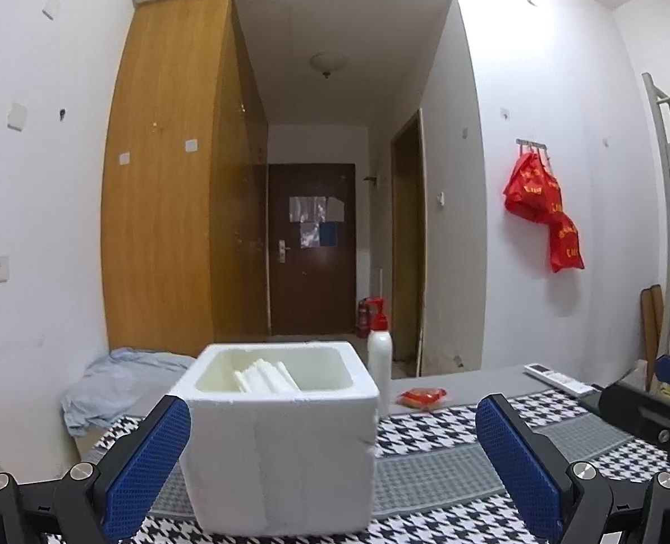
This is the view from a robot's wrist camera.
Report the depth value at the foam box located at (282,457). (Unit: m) around 0.259 metres
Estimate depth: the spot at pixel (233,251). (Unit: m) around 2.047 metres
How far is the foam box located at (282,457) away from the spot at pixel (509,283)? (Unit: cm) around 154.7 centimetres
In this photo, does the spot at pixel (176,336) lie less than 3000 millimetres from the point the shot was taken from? yes
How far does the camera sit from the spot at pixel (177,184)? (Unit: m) around 1.456 metres
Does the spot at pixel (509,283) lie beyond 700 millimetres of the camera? yes
